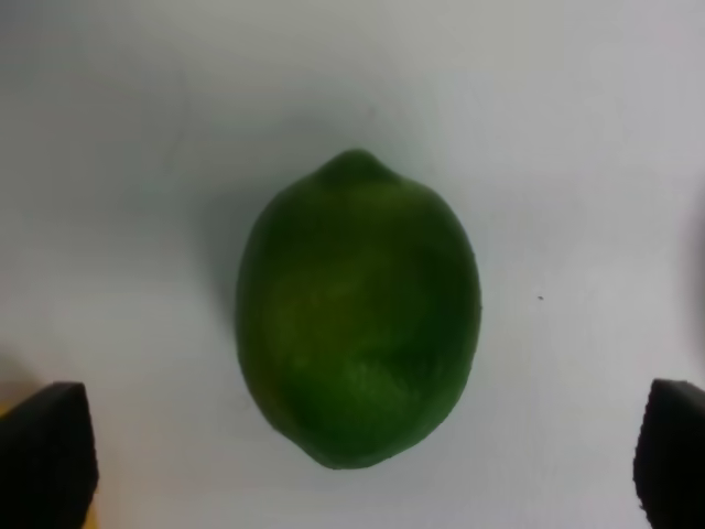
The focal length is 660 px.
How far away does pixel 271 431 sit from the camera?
0.654ft

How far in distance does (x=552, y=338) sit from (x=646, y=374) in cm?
3.0

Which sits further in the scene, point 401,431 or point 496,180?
point 496,180

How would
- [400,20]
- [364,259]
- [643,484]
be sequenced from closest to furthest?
[643,484]
[364,259]
[400,20]

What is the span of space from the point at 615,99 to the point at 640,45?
0.60 inches

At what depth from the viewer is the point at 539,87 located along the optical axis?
182mm

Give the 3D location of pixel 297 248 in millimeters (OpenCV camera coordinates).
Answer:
(-11, -4, 145)

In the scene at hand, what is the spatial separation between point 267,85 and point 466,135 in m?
0.056

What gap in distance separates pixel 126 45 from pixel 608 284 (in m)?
0.149

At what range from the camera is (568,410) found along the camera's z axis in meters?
0.198

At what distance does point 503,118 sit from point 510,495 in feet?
0.368

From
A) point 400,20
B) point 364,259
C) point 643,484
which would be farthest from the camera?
point 400,20

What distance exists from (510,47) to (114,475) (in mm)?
168

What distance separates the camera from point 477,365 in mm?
196

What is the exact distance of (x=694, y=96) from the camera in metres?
0.182

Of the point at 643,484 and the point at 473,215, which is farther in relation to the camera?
the point at 473,215

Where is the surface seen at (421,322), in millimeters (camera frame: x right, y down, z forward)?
(15, 11, 142)

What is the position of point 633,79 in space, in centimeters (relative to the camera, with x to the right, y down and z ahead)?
(7.7, -5.1, 18.1)

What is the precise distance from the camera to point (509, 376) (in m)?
0.196

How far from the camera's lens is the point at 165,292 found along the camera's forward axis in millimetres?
192

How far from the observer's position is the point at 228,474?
0.202 metres

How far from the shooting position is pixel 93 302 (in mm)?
192
